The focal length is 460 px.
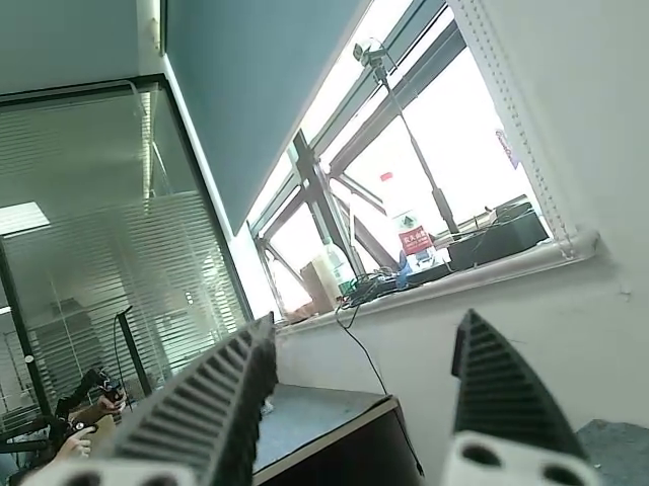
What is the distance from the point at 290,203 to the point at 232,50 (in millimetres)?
634

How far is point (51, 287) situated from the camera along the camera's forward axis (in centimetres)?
226.1

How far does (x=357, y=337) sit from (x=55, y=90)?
2178 mm

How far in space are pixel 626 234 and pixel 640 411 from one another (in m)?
0.282

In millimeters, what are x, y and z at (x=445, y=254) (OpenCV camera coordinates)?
(313, 27, 1157)

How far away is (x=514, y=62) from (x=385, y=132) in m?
0.538

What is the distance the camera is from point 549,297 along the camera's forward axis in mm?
810

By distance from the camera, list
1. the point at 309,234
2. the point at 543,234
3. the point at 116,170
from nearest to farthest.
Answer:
the point at 543,234, the point at 309,234, the point at 116,170

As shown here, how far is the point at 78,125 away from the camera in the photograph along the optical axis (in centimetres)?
250.4

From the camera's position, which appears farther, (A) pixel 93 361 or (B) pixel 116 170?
(B) pixel 116 170

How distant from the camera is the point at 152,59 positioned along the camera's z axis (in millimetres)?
2585

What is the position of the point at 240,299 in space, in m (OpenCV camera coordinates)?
(-0.440, 0.300, 2.485)

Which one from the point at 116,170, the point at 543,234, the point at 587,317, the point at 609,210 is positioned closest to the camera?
the point at 609,210

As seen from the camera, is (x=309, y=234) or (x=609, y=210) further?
(x=309, y=234)

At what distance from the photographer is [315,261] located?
1856 mm

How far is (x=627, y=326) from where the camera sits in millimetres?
694

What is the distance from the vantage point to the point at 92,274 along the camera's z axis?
233.2 centimetres

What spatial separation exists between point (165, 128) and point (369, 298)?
5.813ft

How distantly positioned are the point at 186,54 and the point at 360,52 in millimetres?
1372

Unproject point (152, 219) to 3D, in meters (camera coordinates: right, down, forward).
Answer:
(-0.918, -0.135, 2.487)

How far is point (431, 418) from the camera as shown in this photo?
1.241 metres

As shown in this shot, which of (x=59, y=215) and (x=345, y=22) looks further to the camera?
(x=59, y=215)

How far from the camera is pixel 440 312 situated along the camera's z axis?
1.105m
